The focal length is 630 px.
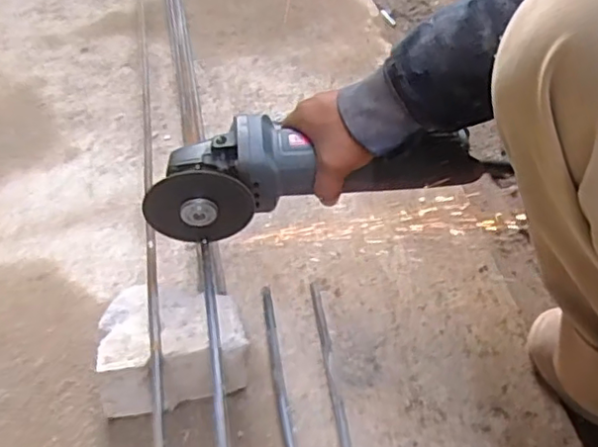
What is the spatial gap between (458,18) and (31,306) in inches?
17.42

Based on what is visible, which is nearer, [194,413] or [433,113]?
[433,113]

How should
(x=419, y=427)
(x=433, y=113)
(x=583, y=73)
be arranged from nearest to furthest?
1. (x=583, y=73)
2. (x=433, y=113)
3. (x=419, y=427)

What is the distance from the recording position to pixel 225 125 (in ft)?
2.546

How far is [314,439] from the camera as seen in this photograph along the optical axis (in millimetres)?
519

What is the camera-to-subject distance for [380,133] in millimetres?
478

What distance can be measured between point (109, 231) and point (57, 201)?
0.076 meters

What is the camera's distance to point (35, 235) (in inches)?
25.04

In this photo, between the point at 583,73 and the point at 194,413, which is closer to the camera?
the point at 583,73

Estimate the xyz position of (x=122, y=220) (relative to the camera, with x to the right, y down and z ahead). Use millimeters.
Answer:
(-183, -5, 657)

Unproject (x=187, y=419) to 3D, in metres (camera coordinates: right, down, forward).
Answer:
(-0.089, 0.156, 0.520)

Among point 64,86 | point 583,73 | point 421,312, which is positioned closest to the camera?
point 583,73

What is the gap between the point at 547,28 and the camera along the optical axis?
27.3cm

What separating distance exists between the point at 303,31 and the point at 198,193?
0.501 metres

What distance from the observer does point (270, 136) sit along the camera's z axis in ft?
1.703

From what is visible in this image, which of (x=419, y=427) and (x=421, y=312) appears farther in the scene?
(x=421, y=312)

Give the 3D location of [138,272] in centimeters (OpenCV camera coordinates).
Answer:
(-15.5, 4.6, 61.6)

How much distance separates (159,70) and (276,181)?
396 mm

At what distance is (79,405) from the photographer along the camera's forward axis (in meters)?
0.521

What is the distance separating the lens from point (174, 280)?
60.6 cm

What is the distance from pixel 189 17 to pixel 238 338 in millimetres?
604

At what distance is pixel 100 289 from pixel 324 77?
1.351 ft

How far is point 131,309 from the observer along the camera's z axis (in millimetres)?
496
